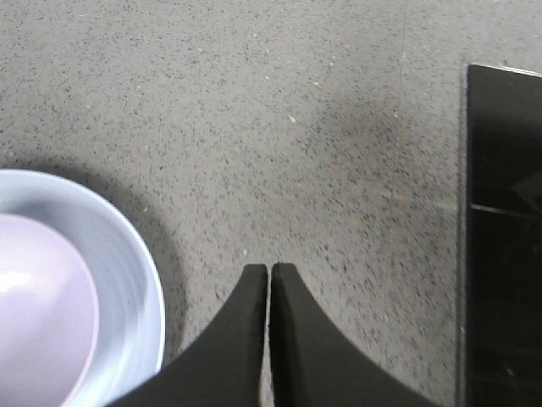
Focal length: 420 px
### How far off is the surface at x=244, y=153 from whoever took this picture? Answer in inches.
13.5

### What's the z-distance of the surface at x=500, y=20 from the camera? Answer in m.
0.426

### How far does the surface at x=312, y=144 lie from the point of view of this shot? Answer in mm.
353

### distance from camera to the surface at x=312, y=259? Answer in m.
0.317

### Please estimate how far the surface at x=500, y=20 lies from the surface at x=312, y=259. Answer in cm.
31.6

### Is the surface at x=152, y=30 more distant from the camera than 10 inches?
Yep

